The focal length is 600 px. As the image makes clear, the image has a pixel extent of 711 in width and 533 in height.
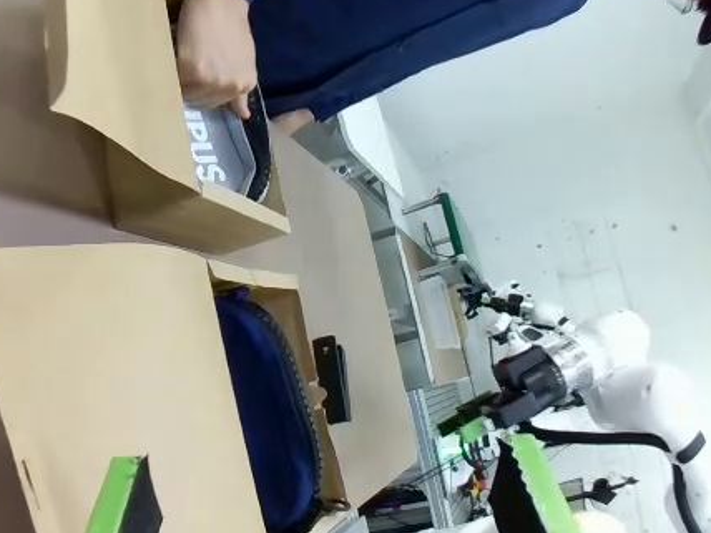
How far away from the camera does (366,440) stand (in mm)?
946

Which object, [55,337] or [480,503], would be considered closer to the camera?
[55,337]

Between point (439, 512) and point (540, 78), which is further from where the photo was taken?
point (540, 78)

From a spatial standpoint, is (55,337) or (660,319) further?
(660,319)

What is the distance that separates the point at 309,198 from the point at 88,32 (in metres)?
0.721

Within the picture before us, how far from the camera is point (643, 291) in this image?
3.553 m

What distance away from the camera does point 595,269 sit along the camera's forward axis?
3682 mm

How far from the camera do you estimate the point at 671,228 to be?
3581mm

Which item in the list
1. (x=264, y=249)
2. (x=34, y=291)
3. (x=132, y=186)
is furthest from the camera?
(x=264, y=249)

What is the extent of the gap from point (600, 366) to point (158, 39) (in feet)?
2.325

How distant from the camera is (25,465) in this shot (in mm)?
233

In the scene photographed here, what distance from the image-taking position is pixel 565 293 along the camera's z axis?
371.7 cm

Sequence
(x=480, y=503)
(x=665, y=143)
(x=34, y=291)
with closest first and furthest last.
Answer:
(x=34, y=291) → (x=480, y=503) → (x=665, y=143)

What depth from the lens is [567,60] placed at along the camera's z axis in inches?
130.37

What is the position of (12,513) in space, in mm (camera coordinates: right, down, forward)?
(-203, 147, 297)

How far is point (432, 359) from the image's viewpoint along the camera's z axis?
2472 millimetres

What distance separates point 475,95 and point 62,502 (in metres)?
3.611

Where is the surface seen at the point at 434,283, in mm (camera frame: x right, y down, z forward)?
(362, 73, 2740)

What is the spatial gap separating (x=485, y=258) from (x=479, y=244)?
9.9 centimetres

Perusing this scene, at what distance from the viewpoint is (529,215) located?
3.879m

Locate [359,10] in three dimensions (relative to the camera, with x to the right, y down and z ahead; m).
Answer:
(0.012, -0.359, 0.797)

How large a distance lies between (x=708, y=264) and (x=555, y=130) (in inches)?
53.72

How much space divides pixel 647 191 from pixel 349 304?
330.2 cm
